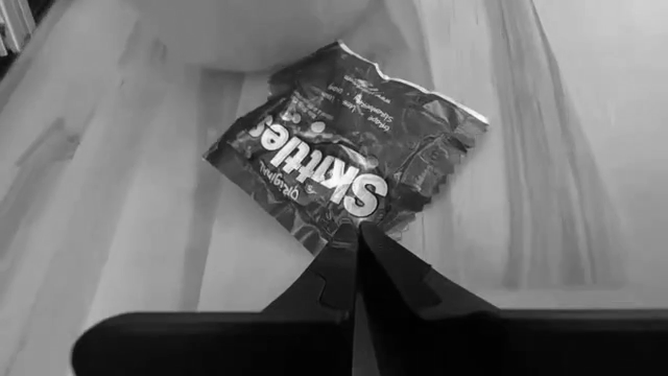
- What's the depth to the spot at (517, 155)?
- Approx. 8.7 centimetres.
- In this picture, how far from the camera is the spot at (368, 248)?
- Approx. 8.7 centimetres.
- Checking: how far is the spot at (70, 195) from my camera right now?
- Approx. 11.8 centimetres.
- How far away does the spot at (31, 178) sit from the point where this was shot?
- Approx. 12.6 centimetres.
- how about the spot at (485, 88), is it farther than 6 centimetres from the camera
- Yep.
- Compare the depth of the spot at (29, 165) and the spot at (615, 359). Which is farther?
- The spot at (29, 165).
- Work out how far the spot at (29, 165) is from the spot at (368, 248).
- Approx. 13.5 centimetres.
